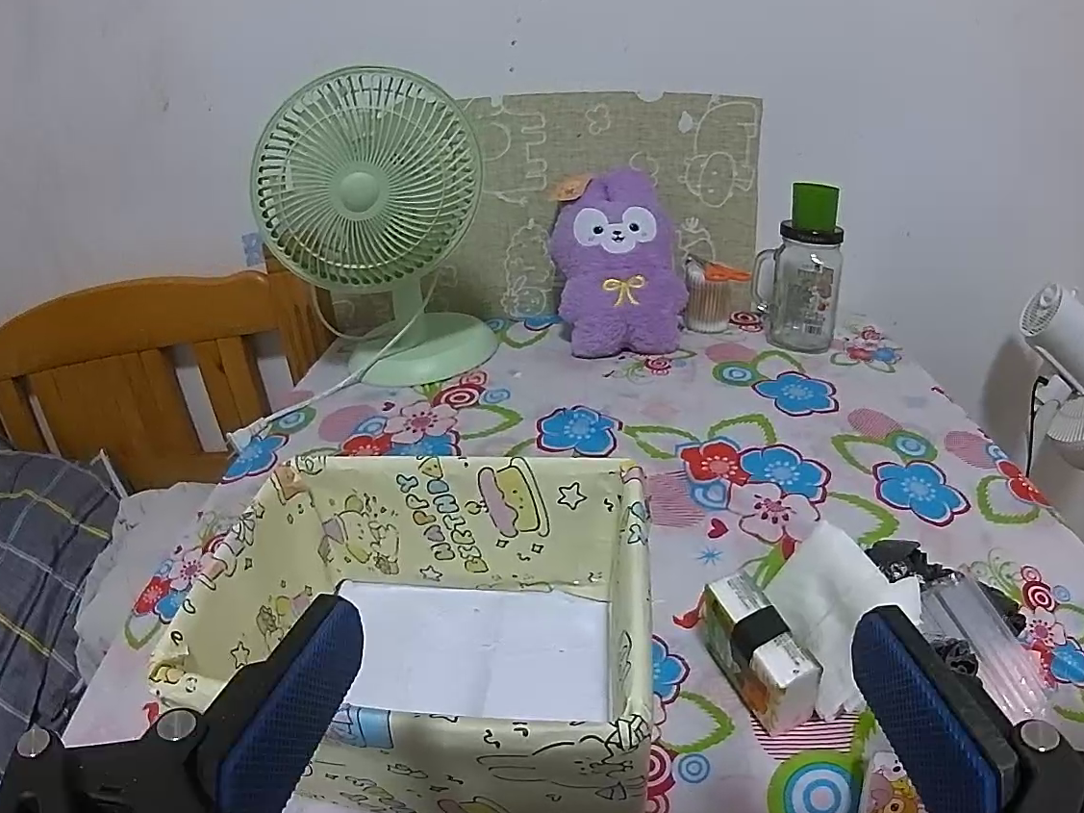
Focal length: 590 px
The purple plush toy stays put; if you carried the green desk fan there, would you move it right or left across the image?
right
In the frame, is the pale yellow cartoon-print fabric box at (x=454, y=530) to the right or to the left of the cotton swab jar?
left
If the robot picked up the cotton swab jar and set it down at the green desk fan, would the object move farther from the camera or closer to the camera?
closer
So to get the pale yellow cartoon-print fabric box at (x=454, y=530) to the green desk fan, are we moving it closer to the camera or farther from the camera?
farther
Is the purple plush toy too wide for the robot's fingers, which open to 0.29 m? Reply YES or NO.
NO
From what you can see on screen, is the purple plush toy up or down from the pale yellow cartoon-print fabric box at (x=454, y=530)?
up
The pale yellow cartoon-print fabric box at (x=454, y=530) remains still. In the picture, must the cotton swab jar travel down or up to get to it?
down
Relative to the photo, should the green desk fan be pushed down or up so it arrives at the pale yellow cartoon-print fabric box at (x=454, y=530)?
down
